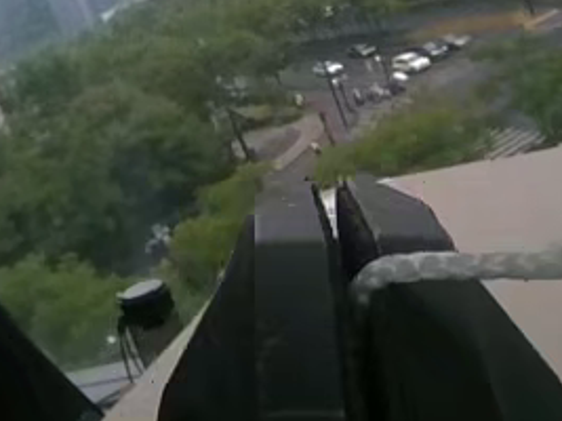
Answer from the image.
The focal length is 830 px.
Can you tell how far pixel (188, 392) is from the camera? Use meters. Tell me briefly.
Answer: Maybe 0.067 m.
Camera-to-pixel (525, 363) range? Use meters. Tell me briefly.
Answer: Its depth is about 0.069 m.
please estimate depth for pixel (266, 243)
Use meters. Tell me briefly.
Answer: 0.079 m, roughly.
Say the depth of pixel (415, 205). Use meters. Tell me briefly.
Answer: I'd say 0.085 m.
